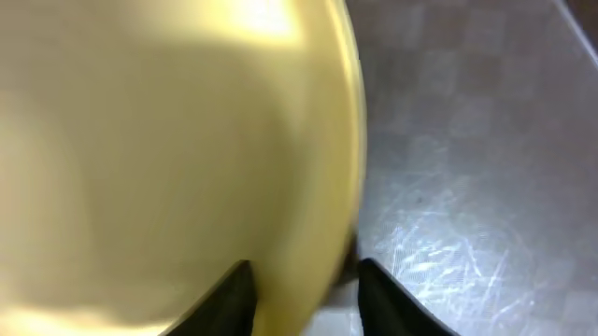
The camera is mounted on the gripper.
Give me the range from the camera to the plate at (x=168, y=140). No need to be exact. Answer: Approx. 4 in
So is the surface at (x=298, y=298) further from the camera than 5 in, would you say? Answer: No
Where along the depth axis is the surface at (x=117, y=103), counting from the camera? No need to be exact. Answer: Approx. 4 in
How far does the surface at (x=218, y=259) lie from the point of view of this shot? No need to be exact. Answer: Approx. 4 in
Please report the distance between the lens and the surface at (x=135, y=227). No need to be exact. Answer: Approx. 4 in
